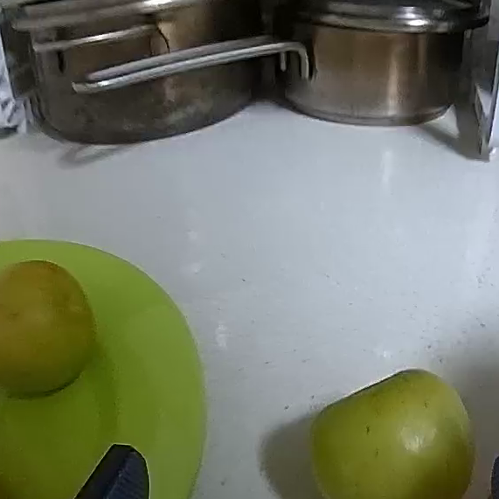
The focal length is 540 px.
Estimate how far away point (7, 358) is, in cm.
16.4
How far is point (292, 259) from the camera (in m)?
0.261
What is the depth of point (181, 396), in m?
0.176
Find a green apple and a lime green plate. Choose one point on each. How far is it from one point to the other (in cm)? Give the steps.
Green apple: at (391, 448), depth: about 13.5 cm
Lime green plate: at (139, 393), depth: about 18.1 cm
Offset in the image plane: about 8.3 cm
Depth offset = 18.1 - 13.5 = 4.6 cm
Total distance = sqrt(offset in the image plane^2 + depth offset^2) = sqrt(8.3^2 + 4.6^2) = 9.5 cm
